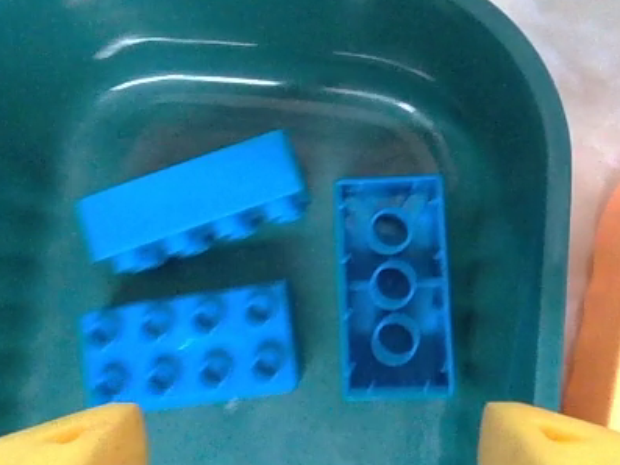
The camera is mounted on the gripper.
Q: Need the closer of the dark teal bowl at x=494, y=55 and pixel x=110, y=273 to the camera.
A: the dark teal bowl at x=494, y=55
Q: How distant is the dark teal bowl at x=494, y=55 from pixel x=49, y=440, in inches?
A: about 5.0 in
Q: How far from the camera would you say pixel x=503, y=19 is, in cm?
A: about 14.3 cm
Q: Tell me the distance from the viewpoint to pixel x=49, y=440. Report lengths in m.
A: about 0.078 m
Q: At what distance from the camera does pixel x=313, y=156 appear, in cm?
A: about 20.6 cm
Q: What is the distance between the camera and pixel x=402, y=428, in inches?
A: about 7.8 in
